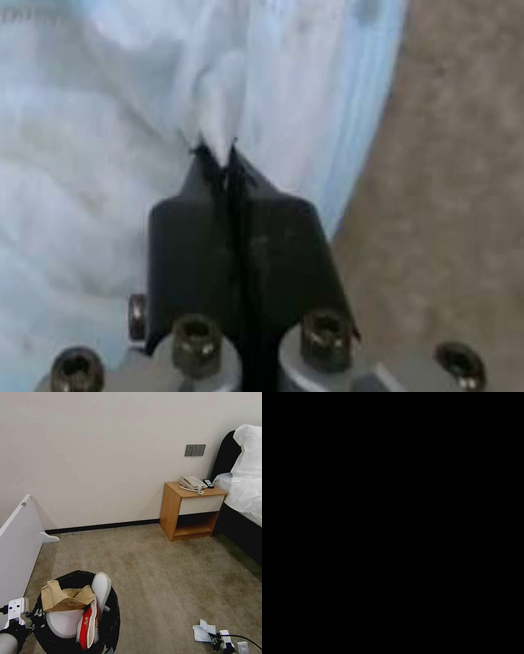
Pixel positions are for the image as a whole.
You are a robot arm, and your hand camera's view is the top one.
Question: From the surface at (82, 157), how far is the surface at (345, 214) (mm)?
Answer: around 62 mm

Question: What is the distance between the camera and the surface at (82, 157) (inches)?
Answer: around 5.3 in

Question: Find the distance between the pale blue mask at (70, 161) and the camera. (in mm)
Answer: around 135 mm

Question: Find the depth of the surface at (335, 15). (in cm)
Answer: around 14.9 cm

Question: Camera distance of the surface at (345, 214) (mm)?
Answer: around 143 mm

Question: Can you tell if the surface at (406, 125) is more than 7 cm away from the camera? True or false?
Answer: true

